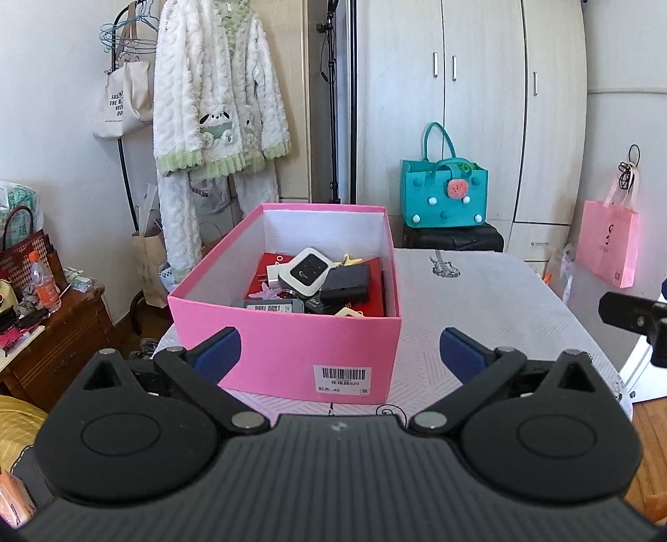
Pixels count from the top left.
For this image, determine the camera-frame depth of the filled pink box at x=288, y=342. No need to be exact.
0.25 meters.
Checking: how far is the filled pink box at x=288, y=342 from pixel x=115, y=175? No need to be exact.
1.29 meters.
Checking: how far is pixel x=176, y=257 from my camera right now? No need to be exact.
0.83 meters.
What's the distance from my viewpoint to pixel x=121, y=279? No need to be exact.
1.17 meters.
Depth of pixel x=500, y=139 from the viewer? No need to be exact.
1.02 meters.
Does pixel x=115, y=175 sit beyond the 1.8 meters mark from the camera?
No.
